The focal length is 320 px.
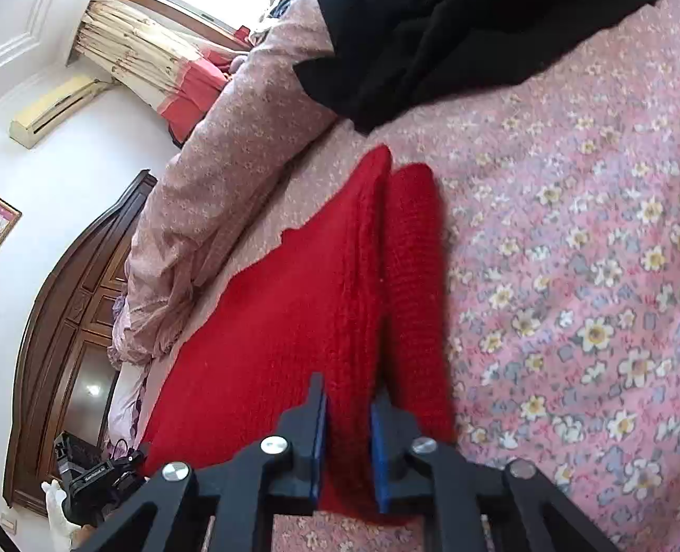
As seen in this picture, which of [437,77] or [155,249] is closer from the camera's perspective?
[437,77]

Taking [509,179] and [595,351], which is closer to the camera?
[595,351]

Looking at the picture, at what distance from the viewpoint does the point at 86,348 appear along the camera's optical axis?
1.130 metres

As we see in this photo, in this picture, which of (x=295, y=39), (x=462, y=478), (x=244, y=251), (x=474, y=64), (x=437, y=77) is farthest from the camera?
(x=244, y=251)

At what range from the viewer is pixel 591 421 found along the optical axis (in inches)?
2.60

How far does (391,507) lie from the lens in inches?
2.43

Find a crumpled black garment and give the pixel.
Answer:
(464, 11)

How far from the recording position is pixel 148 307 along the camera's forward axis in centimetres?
63.3

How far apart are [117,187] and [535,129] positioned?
228.1cm

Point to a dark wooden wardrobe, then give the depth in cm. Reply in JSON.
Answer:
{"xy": [70, 336], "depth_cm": 114.1}

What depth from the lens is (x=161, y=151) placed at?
2.089 meters

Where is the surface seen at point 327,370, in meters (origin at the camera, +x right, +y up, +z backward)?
(-0.004, -0.033, -0.108)

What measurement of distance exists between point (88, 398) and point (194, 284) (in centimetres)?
106.0

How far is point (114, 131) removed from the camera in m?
1.816

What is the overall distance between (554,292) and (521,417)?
45 millimetres

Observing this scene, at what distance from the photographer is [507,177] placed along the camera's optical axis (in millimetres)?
142

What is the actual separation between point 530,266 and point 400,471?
9.0 cm

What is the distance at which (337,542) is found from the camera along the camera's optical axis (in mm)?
114

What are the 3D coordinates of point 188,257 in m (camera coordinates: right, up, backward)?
(-0.264, 0.036, -0.518)
